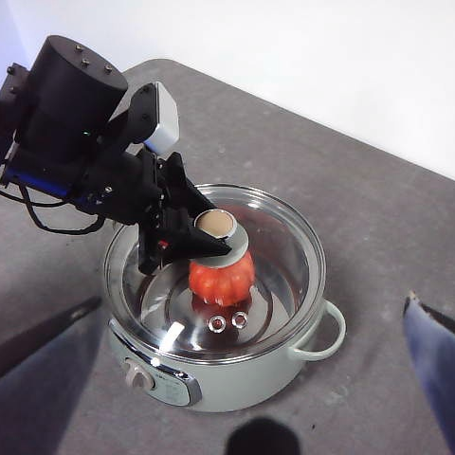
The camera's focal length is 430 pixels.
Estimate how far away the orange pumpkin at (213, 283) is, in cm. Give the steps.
Actual size ≈ 7.9 cm
Edges: (189, 288), (254, 275)
Size in pixels = sqrt((254 - 189)^2 + (288 - 275)^2) = 66 px
Distance from the camera = focal length * actual size / size in pixels = 430 * 7.9 / 66 = 51.5 cm
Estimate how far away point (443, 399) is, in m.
0.109
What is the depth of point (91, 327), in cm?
11.5
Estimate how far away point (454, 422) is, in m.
0.105
